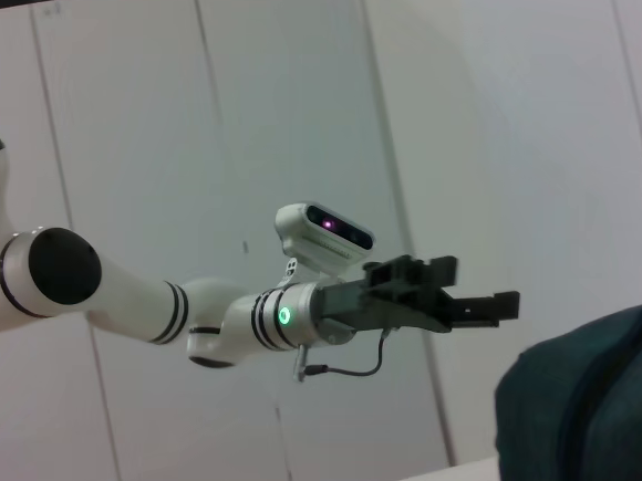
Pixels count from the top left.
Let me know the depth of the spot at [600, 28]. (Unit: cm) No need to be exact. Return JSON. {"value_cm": 78}
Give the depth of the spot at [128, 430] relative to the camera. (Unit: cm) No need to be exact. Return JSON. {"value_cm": 144}
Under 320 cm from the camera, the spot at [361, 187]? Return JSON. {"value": true}
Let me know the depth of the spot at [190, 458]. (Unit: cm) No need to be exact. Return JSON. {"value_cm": 146}
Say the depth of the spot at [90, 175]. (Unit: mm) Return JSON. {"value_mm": 1467}
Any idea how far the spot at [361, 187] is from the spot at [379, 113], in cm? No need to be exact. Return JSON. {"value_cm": 18}
